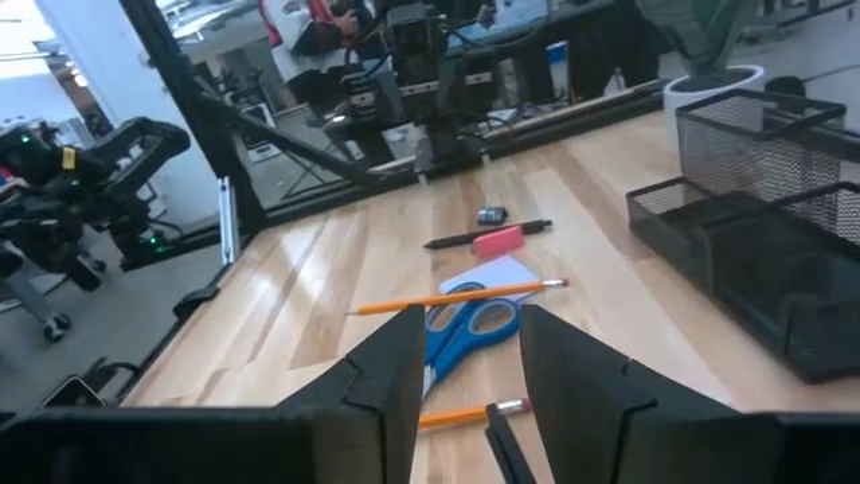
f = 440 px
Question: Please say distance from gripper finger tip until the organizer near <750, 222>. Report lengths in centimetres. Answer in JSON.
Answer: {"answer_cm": 28.2}

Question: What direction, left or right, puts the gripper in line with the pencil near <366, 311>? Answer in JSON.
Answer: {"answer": "left"}

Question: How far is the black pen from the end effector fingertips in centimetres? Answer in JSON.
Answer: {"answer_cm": 36.9}

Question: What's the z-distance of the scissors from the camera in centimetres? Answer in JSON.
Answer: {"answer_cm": 33.7}

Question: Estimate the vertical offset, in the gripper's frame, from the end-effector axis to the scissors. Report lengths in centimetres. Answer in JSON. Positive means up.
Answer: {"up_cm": -13.0}

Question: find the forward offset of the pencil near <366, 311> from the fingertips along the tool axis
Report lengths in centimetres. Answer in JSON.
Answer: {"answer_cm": 23.9}

